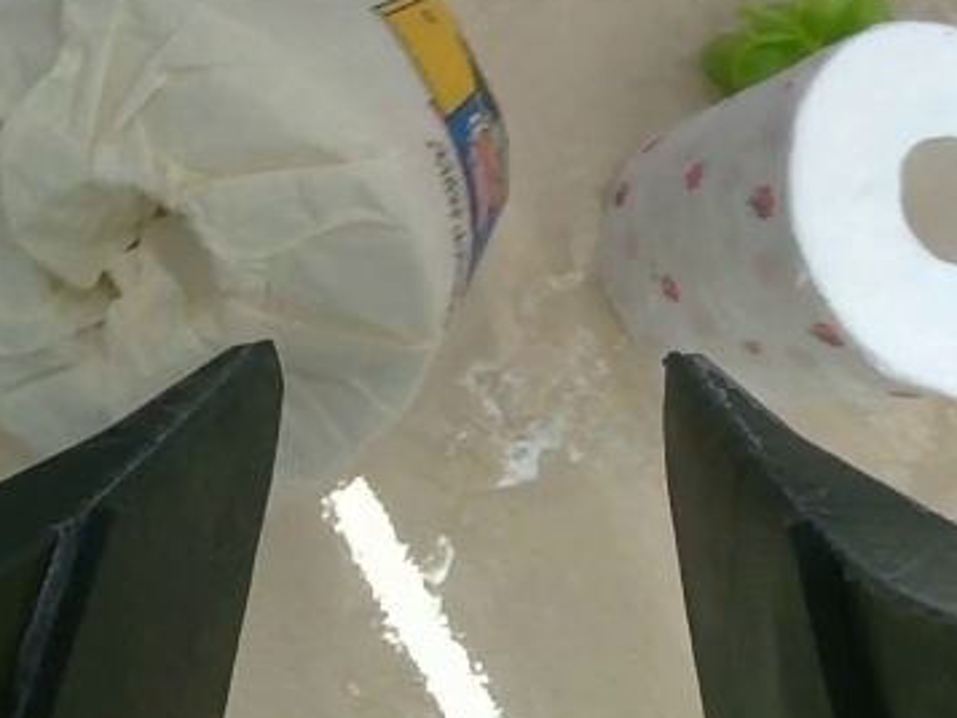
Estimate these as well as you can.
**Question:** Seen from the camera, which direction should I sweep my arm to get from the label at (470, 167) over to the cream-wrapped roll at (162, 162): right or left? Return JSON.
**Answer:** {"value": "left"}

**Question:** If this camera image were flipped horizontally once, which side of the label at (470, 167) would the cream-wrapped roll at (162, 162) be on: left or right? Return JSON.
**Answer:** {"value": "right"}

